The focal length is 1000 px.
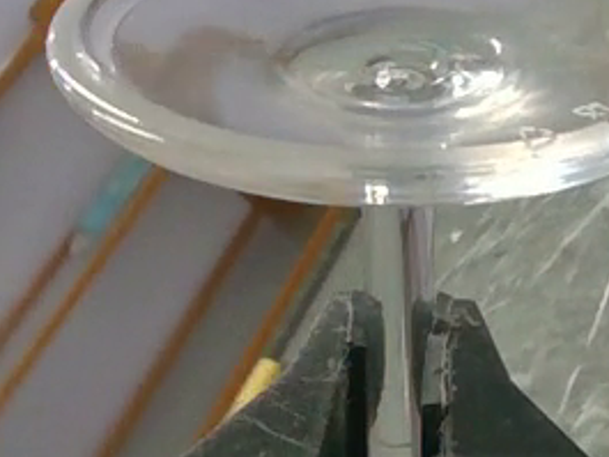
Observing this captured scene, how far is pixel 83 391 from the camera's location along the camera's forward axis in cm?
93.5

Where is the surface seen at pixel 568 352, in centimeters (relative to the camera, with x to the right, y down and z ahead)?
(14.8, 6.9, 54.5)

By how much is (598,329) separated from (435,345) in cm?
44.4

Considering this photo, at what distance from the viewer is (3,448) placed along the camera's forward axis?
897mm

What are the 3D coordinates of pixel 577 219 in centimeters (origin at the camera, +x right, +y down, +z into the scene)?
(17.5, -0.6, 62.0)

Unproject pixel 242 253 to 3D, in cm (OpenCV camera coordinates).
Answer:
(-5.8, 2.4, 101.2)

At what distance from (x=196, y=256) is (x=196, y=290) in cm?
3.4

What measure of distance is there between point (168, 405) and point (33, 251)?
181 mm

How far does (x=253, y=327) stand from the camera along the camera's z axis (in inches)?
34.69

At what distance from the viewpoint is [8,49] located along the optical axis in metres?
0.95

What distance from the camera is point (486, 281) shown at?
657 mm

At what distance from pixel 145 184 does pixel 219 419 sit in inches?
8.02

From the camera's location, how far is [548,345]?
562 millimetres

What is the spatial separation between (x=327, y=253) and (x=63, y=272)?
23.9cm

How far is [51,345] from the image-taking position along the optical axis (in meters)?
0.92

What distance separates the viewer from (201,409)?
850mm

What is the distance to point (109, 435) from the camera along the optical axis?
3.078 feet
